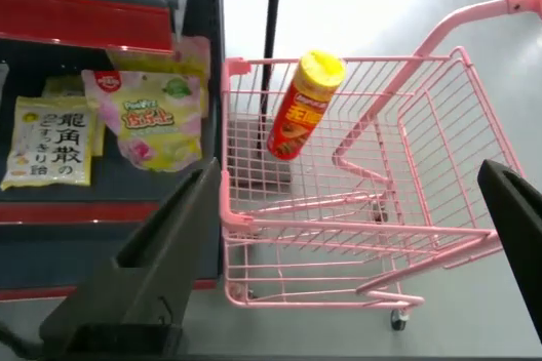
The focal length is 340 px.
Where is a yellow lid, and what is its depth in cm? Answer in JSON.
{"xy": [321, 69], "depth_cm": 47.7}
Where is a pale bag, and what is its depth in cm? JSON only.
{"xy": [149, 114], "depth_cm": 55.8}
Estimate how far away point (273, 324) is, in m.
1.060
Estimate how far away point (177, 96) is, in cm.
55.4
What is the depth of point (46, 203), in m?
0.590
